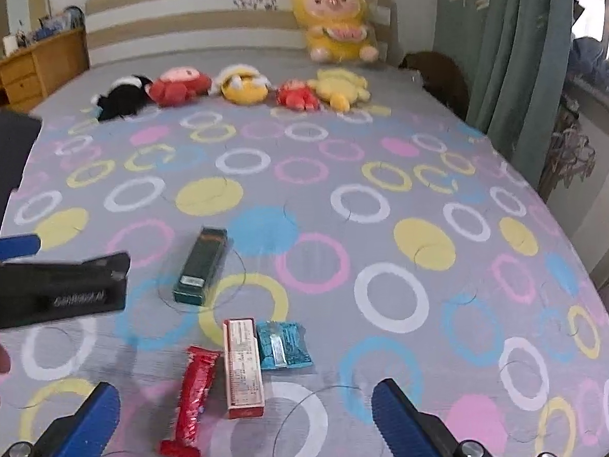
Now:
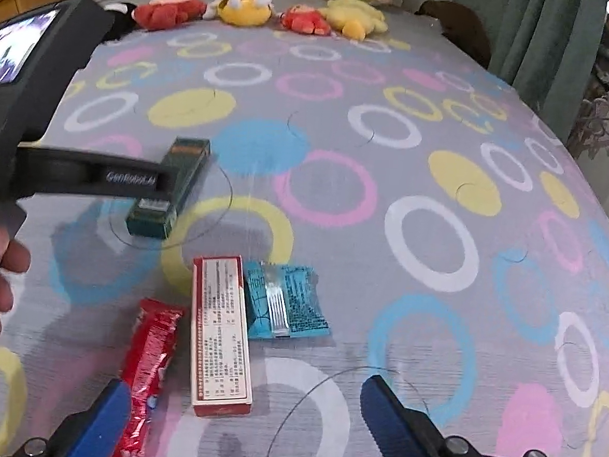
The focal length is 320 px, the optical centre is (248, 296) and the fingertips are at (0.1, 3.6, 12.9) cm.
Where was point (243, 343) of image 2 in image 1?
[257, 372]
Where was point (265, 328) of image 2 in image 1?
[270, 363]
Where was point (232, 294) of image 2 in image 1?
[250, 342]
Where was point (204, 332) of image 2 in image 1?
[233, 366]
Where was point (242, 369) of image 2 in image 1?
[258, 387]
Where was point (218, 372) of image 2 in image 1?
[243, 389]
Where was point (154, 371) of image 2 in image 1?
[202, 390]
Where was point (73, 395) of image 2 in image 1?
[143, 409]
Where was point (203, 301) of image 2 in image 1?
[231, 347]
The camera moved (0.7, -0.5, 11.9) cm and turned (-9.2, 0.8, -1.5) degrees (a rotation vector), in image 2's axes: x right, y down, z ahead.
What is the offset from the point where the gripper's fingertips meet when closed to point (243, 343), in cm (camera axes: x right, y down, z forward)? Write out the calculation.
Match in image 1: (257, 372)
Lens distortion: small
Without the rotation = (257, 372) rotated by (9.2, -0.8, 1.5) degrees = (251, 319)
Disparity in y = 319 - 343 = -24 px
Pixels from centre = 319 - 296 = 23 px
Depth = (focal length * move down - pixels from centre * move ahead) / disparity = (320 * (-0.5) - 23 * 11.9) / (-24) = (-160 - 273.7) / (-24) = -433.7 / (-24) = 18.1 cm
Right of the camera = (x - centre x) * depth / focal length = (243 - 248) * 18.1 / 320 = -0.3 cm
Down from the camera = (y - centre y) * depth / focal length = (343 - 296) * 18.1 / 320 = 2.7 cm
Offset = (right, down, depth) - fingertips = (-0.3, 2.7, 18.1) - (0.1, 3.6, 12.9) = (-0.4, -0.9, 5.2) cm
Between the fingers? no
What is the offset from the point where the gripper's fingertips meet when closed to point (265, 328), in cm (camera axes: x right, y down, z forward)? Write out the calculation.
Match in image 1: (270, 363)
Lens distortion: too large to triangulate
Depth ~ 20.0 cm
Right of the camera = (x - centre x) * depth / focal length = (265 - 248) * 20.0 / 320 = 1.1 cm
Down from the camera = (y - centre y) * depth / focal length = (328 - 296) * 20.0 / 320 = 2.0 cm
Offset = (right, down, depth) - fingertips = (1.1, 2.0, 20.0) - (0.1, 3.6, 12.9) = (1.0, -1.6, 7.1) cm
Between the fingers? no
